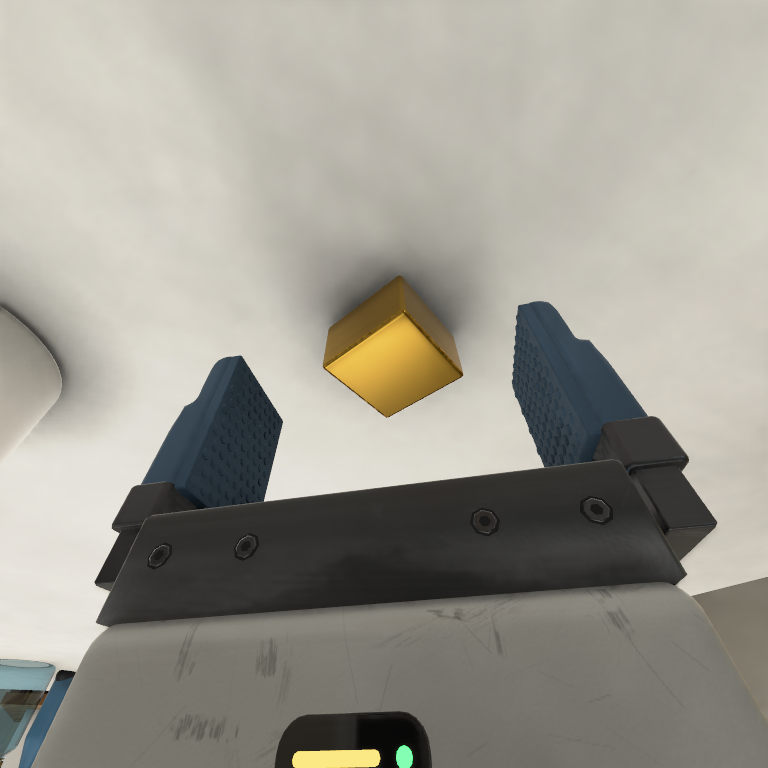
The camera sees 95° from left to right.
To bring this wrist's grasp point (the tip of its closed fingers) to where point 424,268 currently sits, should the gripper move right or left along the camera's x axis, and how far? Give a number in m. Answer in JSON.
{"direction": "right", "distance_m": 0.019}

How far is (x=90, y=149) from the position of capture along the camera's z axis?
128 millimetres

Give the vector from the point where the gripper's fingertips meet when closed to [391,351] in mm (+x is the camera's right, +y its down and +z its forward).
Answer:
(3, -9, 23)

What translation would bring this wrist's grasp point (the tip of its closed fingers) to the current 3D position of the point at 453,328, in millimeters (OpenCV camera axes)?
(37, -24, 54)

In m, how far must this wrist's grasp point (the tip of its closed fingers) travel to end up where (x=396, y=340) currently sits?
0.024

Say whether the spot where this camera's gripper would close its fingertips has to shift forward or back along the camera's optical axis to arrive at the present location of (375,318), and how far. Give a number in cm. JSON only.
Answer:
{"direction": "forward", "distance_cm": 2.1}

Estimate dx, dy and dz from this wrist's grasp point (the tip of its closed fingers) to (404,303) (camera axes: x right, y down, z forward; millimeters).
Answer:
(9, -28, 13)

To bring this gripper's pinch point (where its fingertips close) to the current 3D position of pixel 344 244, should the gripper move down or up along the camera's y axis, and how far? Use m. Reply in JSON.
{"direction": "up", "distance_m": 0.056}

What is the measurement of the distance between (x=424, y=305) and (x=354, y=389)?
5.3 centimetres

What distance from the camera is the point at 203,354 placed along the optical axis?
19.4cm

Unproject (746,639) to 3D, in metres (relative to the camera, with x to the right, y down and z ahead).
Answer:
(1.412, 0.996, 1.371)

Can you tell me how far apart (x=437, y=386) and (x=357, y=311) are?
53 millimetres

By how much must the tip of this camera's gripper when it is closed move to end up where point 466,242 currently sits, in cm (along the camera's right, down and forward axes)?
(3.6, -5.7, 2.2)

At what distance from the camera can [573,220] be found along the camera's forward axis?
0.148 m

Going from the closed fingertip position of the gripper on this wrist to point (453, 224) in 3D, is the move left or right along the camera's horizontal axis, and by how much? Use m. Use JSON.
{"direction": "right", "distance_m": 0.029}

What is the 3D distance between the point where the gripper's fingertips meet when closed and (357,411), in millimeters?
102

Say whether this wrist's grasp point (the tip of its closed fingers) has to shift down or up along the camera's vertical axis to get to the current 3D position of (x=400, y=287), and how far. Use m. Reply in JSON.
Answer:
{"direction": "up", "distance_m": 0.037}

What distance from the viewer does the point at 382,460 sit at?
26.8cm

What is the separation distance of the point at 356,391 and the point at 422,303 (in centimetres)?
5.3

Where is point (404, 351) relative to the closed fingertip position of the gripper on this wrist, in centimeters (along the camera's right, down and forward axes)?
(0.9, -0.9, 2.3)
